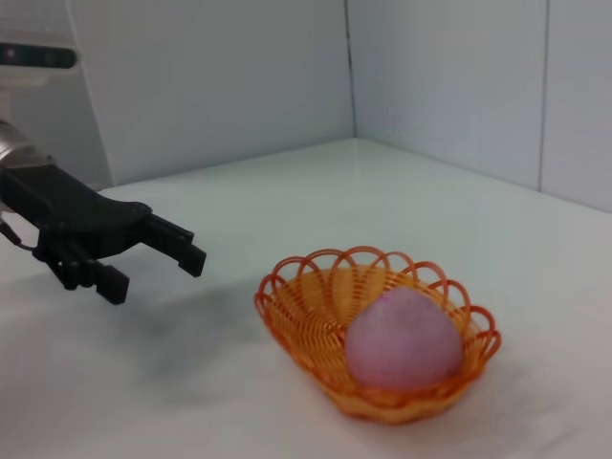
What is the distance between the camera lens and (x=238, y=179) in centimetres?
82.4

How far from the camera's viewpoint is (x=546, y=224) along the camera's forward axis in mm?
565

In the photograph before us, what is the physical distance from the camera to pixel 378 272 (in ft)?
1.406

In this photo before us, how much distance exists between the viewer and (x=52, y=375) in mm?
403

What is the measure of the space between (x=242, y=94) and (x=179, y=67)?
0.102 m

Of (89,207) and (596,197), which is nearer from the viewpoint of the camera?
(89,207)

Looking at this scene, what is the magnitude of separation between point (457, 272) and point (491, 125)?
27.4 cm

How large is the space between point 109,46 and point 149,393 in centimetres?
58.9

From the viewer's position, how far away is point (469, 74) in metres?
0.703

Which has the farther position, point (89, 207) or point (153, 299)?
point (153, 299)

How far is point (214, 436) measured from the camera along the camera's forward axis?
0.327 meters

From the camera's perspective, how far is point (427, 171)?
76.7cm

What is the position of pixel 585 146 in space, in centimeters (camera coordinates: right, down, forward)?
(27.1, -8.3, 58.0)

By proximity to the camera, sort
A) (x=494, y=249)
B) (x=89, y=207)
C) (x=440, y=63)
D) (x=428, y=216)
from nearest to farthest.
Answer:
1. (x=89, y=207)
2. (x=494, y=249)
3. (x=428, y=216)
4. (x=440, y=63)

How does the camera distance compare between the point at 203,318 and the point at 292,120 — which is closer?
the point at 203,318

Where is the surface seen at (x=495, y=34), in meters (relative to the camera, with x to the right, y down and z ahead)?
(0.204, -0.218, 0.649)

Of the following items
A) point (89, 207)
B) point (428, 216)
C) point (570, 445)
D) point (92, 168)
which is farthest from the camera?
point (92, 168)

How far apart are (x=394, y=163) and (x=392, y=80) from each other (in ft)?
0.432

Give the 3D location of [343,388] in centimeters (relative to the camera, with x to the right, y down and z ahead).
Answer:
(1.6, 8.1, 29.9)

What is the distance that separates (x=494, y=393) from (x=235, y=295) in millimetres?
229

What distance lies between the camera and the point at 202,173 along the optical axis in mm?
879

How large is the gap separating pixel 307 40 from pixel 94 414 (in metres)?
0.701

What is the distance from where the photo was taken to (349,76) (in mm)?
958
